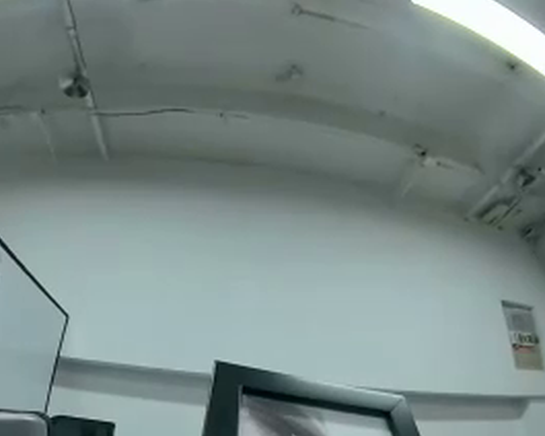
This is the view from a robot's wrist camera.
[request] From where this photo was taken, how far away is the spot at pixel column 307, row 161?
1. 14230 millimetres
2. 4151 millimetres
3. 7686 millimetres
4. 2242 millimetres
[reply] 4
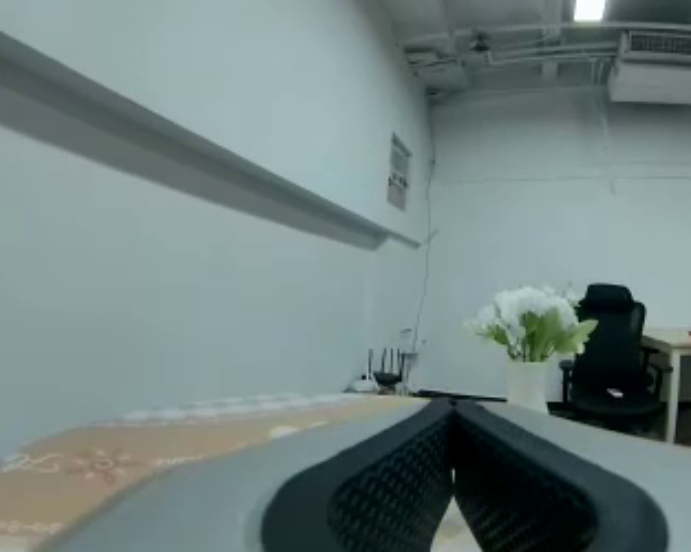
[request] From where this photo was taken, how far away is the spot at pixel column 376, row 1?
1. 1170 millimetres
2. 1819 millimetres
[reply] 2
